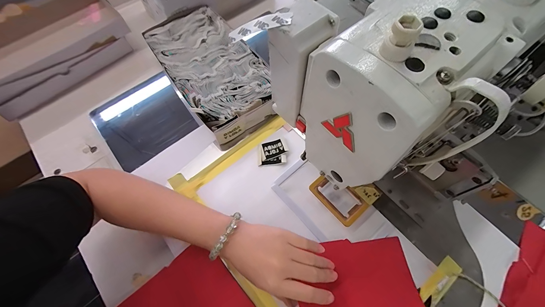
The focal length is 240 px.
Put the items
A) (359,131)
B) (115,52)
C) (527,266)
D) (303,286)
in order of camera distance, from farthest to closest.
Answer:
(115,52) → (527,266) → (303,286) → (359,131)

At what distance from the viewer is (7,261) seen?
0.233m

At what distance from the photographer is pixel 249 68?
18.33 inches

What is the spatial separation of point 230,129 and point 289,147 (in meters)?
0.105

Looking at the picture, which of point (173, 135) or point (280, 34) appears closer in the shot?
point (280, 34)

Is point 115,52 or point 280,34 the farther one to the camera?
point 115,52

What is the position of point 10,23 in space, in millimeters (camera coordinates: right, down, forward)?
(-527, -260, 492)

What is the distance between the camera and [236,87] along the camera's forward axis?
0.448 meters

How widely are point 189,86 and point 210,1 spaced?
0.255 m

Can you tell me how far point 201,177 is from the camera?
408 mm

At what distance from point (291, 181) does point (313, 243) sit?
11.2cm

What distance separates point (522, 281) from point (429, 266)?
4.59 inches

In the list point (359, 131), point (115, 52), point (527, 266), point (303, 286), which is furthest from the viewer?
point (115, 52)

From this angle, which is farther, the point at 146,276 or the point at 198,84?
the point at 198,84

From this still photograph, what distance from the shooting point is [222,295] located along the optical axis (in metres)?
0.330

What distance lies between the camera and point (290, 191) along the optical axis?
1.282 feet

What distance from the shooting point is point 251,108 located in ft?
1.391

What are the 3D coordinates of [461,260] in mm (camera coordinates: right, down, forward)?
(265, 150, 343)

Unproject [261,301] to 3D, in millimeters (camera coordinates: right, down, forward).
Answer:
(-15, 205, 340)

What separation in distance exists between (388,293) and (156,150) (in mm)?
418

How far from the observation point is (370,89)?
0.163 metres

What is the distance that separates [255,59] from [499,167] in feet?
1.531

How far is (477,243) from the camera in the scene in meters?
0.358
